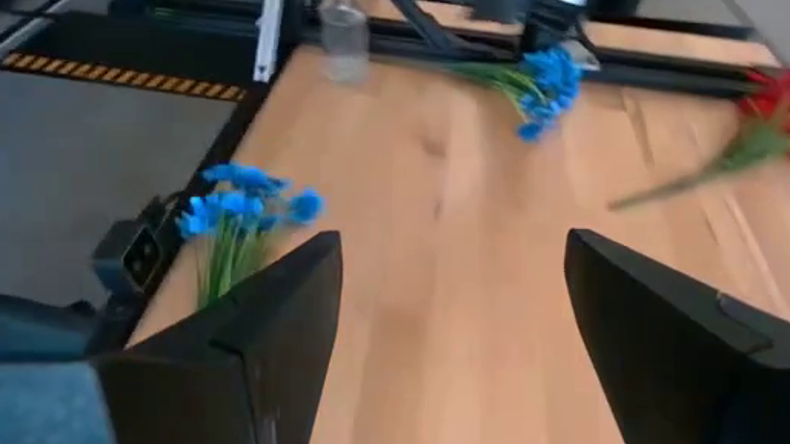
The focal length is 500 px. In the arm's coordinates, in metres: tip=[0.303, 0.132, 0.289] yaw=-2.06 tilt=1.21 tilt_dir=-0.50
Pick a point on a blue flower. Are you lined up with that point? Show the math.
Blue flower: pixel (305, 208)
Where the gripper would land, going straight down: below the image
Offset right in the image ≈ -0.098 m
Offset up in the image ≈ 0.288 m
Image right, in the arm's axes = (cos(yaw), sin(yaw)) = (cos(-2.06), sin(-2.06)) = (-0.470, -0.883)
Image up, in the arm's axes = (-sin(yaw), cos(yaw)) = (0.883, -0.470)
Move = offset right × image right + offset up × image up = -0.098 × (-0.470, -0.883) + 0.288 × (0.883, -0.470) = (0.300, -0.049) m
Target = tip + move = (0.303, 0.132) + (0.300, -0.049) = (0.603, 0.083) m
Length of the move = √(0.300² + (-0.049)²) = 0.304 m
Lined up (within 0.02 m)? 0.304 ≥ 0.02, so no
